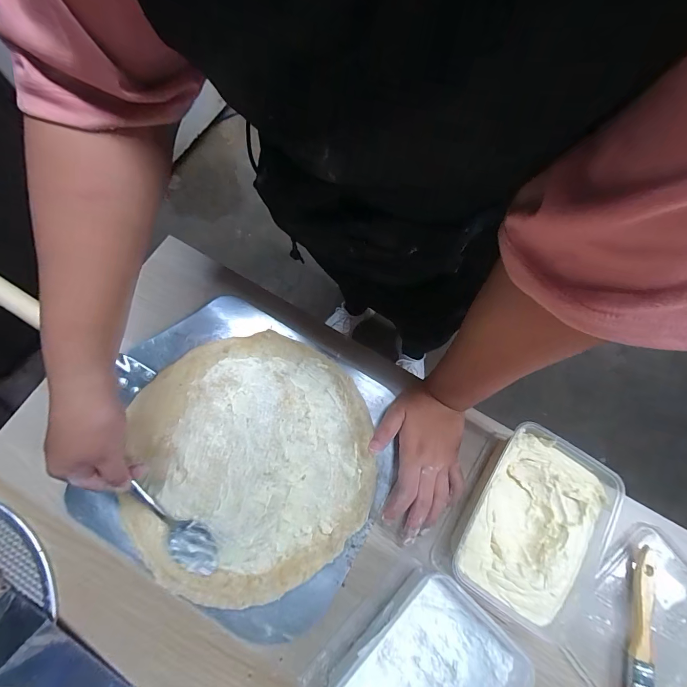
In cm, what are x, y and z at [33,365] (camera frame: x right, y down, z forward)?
(-103.5, 7.4, 116.0)

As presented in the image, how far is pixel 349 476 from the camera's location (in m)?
0.398

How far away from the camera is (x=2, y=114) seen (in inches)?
33.42

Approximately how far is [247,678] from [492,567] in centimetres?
26.9

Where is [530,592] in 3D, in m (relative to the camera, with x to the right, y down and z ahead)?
(0.176, 0.234, 0.327)

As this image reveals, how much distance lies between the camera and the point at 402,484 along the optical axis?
0.363 meters

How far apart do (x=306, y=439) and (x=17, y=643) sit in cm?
32.4

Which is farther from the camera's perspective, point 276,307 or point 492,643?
point 276,307

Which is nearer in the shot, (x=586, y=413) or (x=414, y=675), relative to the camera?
(x=414, y=675)

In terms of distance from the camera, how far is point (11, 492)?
391 millimetres

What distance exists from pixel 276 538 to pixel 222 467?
97 mm

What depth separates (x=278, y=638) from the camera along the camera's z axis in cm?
35.6

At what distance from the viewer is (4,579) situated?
353mm

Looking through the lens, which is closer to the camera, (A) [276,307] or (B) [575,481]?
(B) [575,481]

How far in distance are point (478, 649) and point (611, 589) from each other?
0.582 feet

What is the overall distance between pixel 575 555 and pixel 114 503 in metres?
0.477

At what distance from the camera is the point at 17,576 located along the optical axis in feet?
1.175

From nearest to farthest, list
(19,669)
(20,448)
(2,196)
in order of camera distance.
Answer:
1. (19,669)
2. (20,448)
3. (2,196)

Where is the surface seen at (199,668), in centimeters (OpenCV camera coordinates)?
(-14.4, 32.7, 35.0)

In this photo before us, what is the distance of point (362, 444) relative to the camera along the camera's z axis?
0.403 m

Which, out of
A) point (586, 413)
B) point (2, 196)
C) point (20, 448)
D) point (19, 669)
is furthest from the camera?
point (586, 413)

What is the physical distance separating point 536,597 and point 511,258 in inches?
12.52

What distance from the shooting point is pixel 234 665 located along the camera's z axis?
35.2 centimetres
